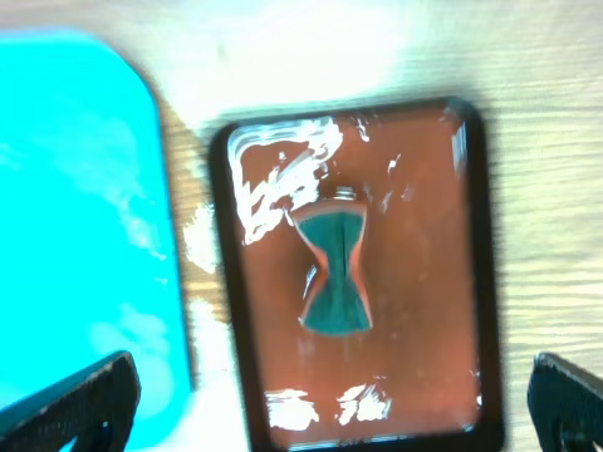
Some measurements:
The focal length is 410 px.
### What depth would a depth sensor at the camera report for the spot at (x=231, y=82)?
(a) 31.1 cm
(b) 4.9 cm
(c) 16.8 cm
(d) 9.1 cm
a

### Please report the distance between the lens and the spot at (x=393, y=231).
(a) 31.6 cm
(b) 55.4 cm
a

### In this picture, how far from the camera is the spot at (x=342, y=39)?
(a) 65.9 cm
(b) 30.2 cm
b

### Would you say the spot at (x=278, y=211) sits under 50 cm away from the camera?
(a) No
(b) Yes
b

